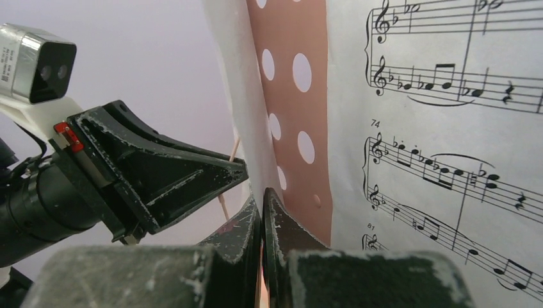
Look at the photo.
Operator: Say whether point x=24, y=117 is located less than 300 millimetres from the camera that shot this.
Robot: Yes
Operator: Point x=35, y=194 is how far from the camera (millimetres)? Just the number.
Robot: 193
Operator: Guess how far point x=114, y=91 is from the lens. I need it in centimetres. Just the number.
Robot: 55.9
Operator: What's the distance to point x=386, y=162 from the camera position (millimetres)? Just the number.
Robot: 94
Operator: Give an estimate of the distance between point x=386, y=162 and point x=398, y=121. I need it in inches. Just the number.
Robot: 0.6
